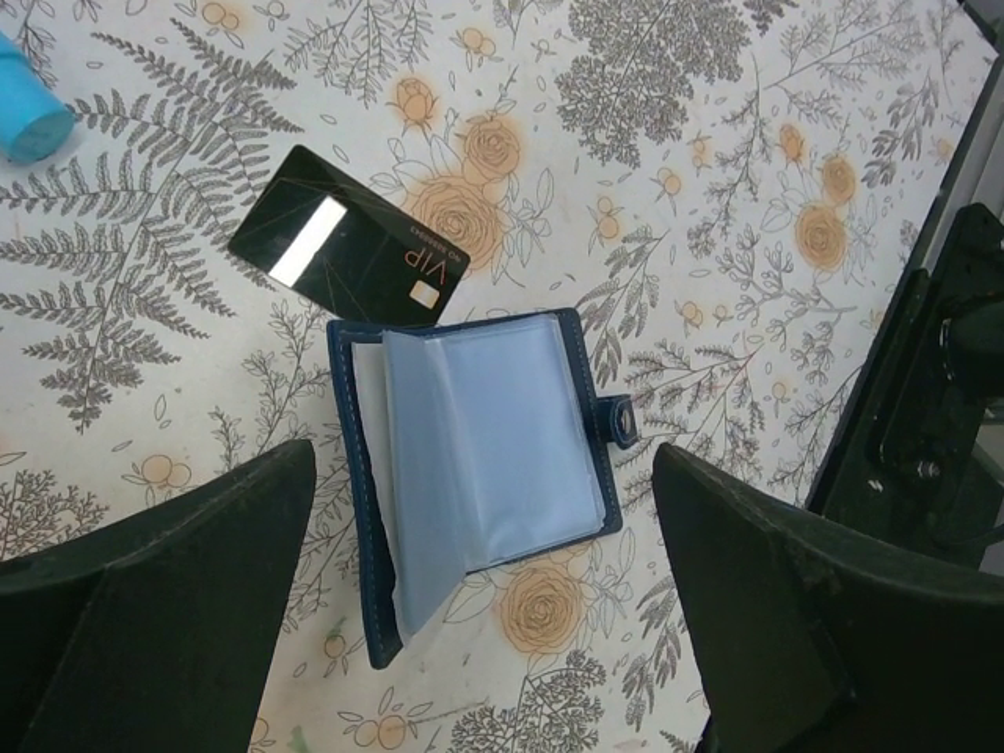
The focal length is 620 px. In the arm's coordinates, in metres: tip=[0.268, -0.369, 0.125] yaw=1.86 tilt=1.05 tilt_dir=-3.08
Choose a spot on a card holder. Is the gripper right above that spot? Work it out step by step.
Card holder: pixel (458, 509)
Where the gripper would land: (418, 458)
Gap right in the picture ~ 0.028 m
Gap up in the picture ~ -0.020 m
Picture right, in the arm's axes = (cos(yaw), sin(yaw)) = (cos(1.86), sin(1.86)) = (-0.285, 0.958)
Picture up, in the arm's axes = (-sin(yaw), cos(yaw)) = (-0.958, -0.285)
Move = gap right * picture right + gap up * picture up = 0.028 * (-0.285, 0.958) + (-0.020) * (-0.958, -0.285) = (0.011, 0.033) m
Target = tip + move = (0.268, -0.369) + (0.011, 0.033) = (0.279, -0.336) m
Length of the move = sqrt(0.011**2 + 0.033**2) = 0.035 m
Lined up (within 0.02 m)? 0.035 >= 0.02, so no
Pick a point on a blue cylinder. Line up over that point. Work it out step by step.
Blue cylinder: pixel (36, 121)
Where the gripper would land: (418, 458)
Gap right in the picture ~ -0.122 m
Gap up in the picture ~ 0.105 m
Picture right, in the arm's axes = (cos(yaw), sin(yaw)) = (cos(1.86), sin(1.86)) = (-0.285, 0.958)
Picture up, in the arm's axes = (-sin(yaw), cos(yaw)) = (-0.958, -0.285)
Move = gap right * picture right + gap up * picture up = -0.122 * (-0.285, 0.958) + 0.105 * (-0.958, -0.285) = (-0.066, -0.147) m
Target = tip + move = (0.268, -0.369) + (-0.066, -0.147) = (0.202, -0.516) m
Length of the move = sqrt((-0.066)**2 + (-0.147)**2) = 0.161 m
Lined up to begin with (within 0.02 m)? 0.161 >= 0.02, so no
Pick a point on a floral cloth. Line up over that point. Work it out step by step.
Floral cloth: pixel (702, 173)
Where the gripper would land: (418, 458)
Gap right in the picture ~ 0.162 m
Gap up in the picture ~ 0.151 m
Picture right, in the arm's axes = (cos(yaw), sin(yaw)) = (cos(1.86), sin(1.86)) = (-0.285, 0.958)
Picture up, in the arm's axes = (-sin(yaw), cos(yaw)) = (-0.958, -0.285)
Move = gap right * picture right + gap up * picture up = 0.162 * (-0.285, 0.958) + 0.151 * (-0.958, -0.285) = (-0.191, 0.112) m
Target = tip + move = (0.268, -0.369) + (-0.191, 0.112) = (0.077, -0.257) m
Length of the move = sqrt((-0.191)**2 + 0.112**2) = 0.221 m
Lined up to begin with (within 0.02 m)? 0.221 >= 0.02, so no
